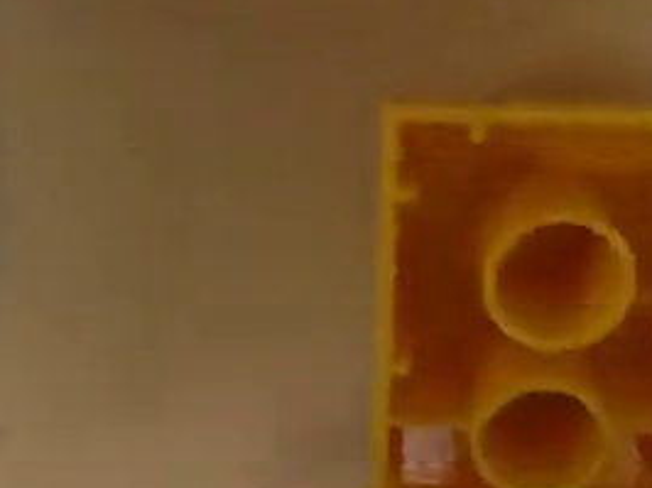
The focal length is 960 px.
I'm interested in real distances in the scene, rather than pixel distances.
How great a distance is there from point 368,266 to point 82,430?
0.042 m

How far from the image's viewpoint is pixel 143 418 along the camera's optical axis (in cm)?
12.0

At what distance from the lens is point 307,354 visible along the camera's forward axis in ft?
0.379

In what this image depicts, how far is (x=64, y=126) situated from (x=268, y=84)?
23 millimetres

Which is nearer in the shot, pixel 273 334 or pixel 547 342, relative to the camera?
pixel 547 342

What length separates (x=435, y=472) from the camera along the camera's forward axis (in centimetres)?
9.8

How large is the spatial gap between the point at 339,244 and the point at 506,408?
2.7cm

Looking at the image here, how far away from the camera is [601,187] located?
9.1cm

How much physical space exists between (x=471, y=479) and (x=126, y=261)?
0.047 m

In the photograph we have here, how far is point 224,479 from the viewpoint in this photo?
122mm

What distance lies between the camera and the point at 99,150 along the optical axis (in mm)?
108

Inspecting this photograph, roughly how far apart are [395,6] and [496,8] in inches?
0.42

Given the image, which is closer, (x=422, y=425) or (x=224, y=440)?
(x=422, y=425)

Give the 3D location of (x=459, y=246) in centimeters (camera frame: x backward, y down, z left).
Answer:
(-9.3, 0.0, -1.3)

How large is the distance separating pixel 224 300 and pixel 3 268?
0.026 m

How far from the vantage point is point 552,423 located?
0.097 meters

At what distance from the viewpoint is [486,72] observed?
103mm

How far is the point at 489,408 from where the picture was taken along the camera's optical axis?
9.2 centimetres

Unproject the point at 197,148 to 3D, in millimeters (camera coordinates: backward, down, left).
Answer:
(-108, -11, 14)

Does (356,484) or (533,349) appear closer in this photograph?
(533,349)

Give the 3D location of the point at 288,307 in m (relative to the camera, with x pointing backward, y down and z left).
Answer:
(-0.113, 0.008, 0.004)
